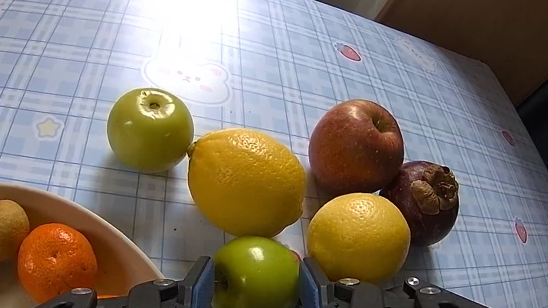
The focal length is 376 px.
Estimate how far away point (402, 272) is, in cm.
24.2
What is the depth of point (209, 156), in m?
0.18
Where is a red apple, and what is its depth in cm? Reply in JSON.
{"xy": [355, 145], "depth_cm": 21.4}
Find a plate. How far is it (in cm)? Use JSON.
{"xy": [123, 254], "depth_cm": 15.8}
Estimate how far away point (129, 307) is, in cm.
8.7
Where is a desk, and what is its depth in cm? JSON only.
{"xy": [13, 79], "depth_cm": 20.7}
